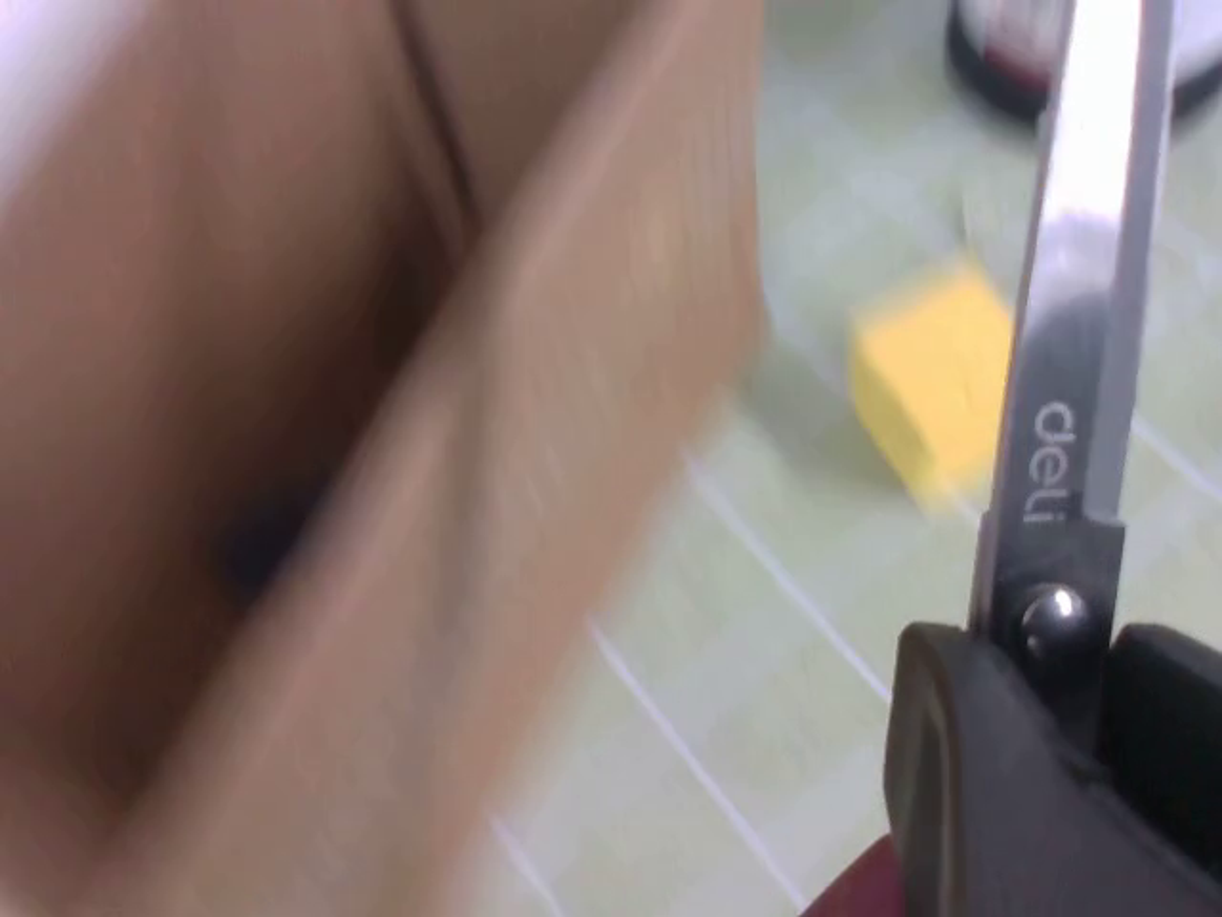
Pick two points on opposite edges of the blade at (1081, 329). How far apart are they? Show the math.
Actual size ≈ 1.1 cm
Edge pixels: (1017, 322), (1140, 337)
Apparent size = √((1140 - 1017)² + (337 - 322)²) = 124 px
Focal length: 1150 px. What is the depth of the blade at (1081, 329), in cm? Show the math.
Depth = focal length × actual size / apparent size = 1150 × 1.1 / 124 = 10.2 cm
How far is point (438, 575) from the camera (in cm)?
21.4
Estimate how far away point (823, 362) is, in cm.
33.8
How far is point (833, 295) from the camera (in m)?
0.346
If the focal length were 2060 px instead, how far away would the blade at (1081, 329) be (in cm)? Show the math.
Depth = focal length × actual size / apparent size = 2060 × 1.1 / 124 = 18.3 cm
